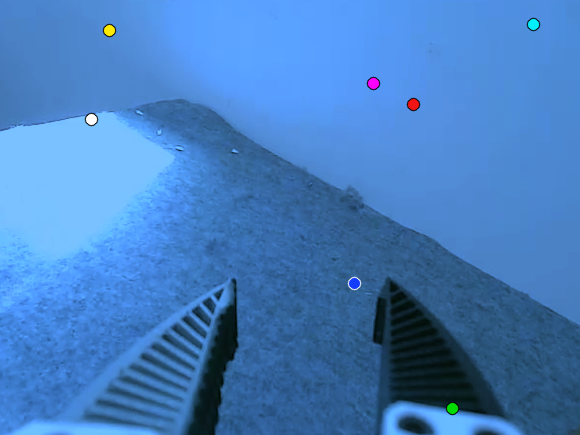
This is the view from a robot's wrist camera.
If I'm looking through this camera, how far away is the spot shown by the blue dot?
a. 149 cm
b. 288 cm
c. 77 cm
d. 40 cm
d. 40 cm
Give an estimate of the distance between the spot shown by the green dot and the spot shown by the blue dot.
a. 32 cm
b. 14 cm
a. 32 cm
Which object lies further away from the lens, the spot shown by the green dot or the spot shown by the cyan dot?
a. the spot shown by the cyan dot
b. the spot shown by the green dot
a. the spot shown by the cyan dot
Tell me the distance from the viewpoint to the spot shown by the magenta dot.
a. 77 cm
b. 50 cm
b. 50 cm
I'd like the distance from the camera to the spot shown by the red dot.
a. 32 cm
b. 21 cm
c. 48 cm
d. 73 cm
c. 48 cm
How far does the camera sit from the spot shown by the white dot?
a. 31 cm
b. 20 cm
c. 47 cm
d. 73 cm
c. 47 cm
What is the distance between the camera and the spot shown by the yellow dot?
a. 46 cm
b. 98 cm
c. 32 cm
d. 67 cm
d. 67 cm
